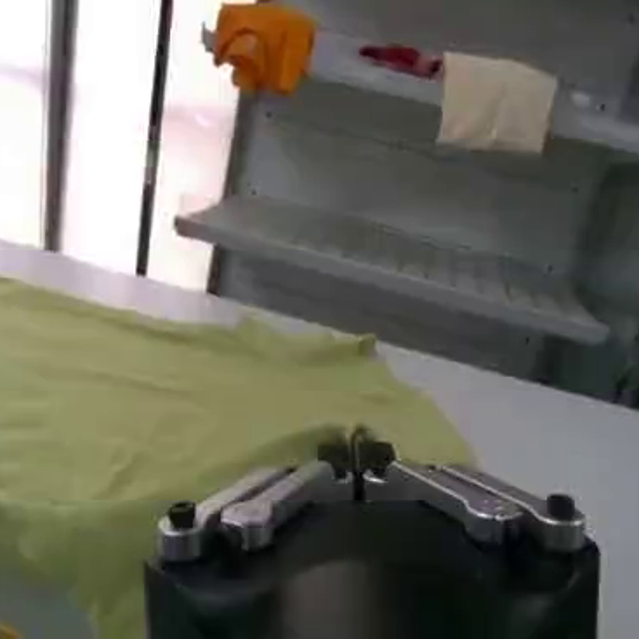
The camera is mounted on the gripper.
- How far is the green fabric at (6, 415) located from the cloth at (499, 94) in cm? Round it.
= 95
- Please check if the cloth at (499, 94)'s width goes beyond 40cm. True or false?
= false
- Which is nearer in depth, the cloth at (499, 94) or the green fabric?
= green fabric
